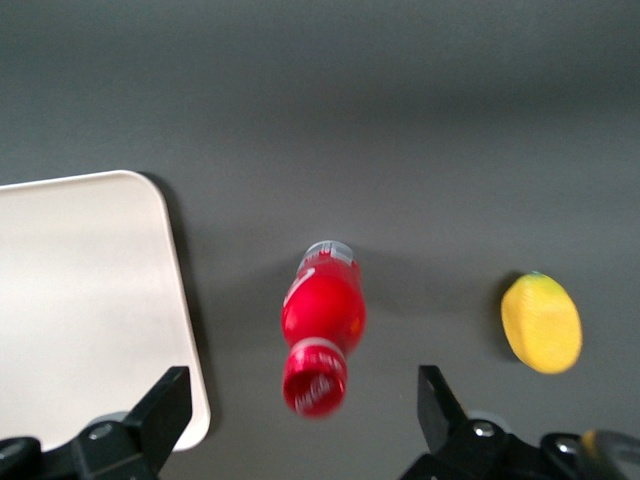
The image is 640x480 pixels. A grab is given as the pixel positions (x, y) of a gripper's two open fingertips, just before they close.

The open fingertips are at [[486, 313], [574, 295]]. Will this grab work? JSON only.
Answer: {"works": true}

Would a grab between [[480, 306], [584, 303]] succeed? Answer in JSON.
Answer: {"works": true}

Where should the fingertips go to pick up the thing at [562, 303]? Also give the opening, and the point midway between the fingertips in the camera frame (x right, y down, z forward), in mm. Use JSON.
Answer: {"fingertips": [[485, 338], [579, 289]], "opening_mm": 85, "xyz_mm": [171, 61, 315]}

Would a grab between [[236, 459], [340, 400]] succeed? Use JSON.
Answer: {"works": false, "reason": "slips"}

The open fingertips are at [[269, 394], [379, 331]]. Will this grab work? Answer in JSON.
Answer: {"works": true}

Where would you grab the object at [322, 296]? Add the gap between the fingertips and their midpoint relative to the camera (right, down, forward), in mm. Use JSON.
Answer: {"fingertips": [[276, 317], [368, 371]], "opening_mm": 52, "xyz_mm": [-1, 51, 188]}

